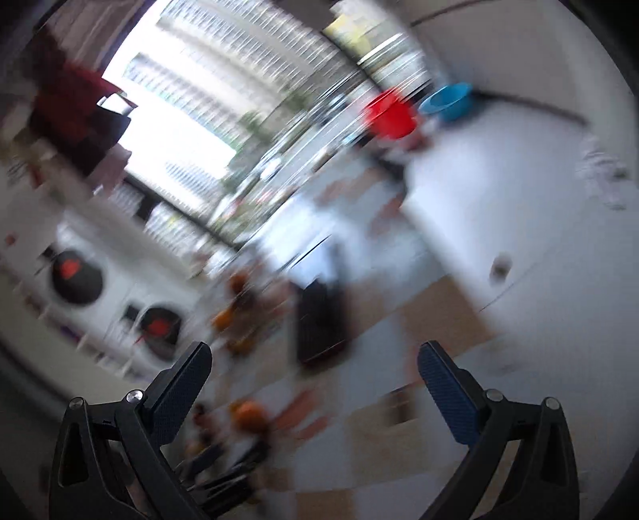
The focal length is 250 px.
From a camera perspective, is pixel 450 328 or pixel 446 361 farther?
pixel 450 328

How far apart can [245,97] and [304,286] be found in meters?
2.875

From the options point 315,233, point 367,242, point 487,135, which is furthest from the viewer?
point 487,135

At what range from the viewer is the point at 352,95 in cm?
204.6

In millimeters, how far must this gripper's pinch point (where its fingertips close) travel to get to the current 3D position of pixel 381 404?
68

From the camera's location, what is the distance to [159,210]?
67.98 inches

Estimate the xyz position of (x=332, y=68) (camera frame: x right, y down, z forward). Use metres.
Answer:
(0.220, -2.365, 2.108)

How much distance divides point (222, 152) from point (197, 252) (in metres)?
1.332

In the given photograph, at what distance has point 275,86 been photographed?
2.218m

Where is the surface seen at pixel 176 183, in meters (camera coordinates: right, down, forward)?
(-1.380, -0.905, 2.085)

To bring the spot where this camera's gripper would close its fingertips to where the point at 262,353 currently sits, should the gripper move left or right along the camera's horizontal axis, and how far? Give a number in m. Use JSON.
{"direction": "left", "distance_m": 0.063}

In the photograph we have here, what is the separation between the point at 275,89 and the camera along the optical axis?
2.242 meters

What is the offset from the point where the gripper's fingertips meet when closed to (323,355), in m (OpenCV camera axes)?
(0.007, 0.033, 0.070)

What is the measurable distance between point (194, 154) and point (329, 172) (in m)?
2.378

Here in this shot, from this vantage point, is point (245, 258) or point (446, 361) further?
point (245, 258)

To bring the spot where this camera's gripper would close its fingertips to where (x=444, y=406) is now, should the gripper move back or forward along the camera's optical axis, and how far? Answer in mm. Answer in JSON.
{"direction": "back", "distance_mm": 53}

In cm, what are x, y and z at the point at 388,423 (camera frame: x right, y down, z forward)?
(4.8, 9.5, 13.0)

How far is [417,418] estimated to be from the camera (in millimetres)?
118

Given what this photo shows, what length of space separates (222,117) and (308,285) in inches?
110.38

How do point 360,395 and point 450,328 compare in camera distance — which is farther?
point 360,395

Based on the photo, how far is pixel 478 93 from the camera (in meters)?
1.019

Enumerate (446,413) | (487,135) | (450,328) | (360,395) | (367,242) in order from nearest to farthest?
(446,413), (450,328), (360,395), (367,242), (487,135)

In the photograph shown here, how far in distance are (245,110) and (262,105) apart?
0.205m

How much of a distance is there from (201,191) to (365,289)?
8.208 ft

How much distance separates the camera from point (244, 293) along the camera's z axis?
1.053ft

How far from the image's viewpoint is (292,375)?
22.4cm

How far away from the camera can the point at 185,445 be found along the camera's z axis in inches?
11.87
